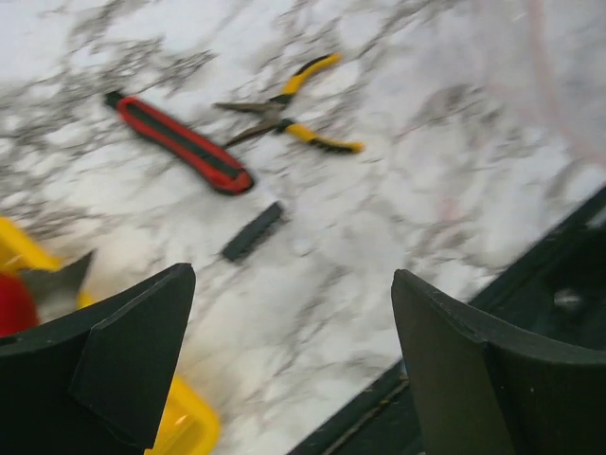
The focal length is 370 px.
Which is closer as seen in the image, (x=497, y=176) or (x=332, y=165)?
(x=332, y=165)

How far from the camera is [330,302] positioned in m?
0.381

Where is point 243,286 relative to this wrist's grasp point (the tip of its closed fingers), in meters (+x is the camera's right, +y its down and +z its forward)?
(-0.054, 0.035, 0.214)

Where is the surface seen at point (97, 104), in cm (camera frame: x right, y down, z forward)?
(-20.2, -12.3, 35.6)

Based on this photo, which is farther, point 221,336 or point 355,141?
point 355,141

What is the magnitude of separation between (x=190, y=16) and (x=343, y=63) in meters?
0.173

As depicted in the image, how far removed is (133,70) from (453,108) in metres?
0.362

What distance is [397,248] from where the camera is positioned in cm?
40.7

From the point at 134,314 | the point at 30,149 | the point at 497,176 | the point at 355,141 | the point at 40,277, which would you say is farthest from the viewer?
the point at 497,176

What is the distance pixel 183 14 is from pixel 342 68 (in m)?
0.180

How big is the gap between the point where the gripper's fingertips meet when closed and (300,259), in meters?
0.231

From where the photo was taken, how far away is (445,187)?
43.2 centimetres

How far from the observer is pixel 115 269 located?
33.9cm

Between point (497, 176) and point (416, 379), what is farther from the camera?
point (497, 176)

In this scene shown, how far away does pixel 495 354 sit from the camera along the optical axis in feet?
0.229

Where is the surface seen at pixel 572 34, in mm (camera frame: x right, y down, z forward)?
(374, -276, 515)

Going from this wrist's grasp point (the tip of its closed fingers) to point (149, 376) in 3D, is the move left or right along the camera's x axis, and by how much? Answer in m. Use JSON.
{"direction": "left", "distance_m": 0.040}

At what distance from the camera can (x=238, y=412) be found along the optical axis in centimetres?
34.6

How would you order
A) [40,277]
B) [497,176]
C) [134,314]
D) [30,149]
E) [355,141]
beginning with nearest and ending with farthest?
[134,314] < [40,277] < [30,149] < [355,141] < [497,176]

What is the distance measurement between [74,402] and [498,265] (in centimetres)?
45.2

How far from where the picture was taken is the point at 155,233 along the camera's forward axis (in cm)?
35.2

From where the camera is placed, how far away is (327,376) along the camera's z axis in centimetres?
36.9

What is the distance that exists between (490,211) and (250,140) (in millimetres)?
294

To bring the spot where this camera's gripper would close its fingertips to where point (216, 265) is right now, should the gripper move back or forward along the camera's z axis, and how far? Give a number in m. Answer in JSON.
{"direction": "forward", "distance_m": 0.211}

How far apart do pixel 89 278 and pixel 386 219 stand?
0.985 feet

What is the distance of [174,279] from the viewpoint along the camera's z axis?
0.130m

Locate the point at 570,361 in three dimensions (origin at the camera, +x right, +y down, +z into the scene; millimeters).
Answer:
(43, 21, 59)
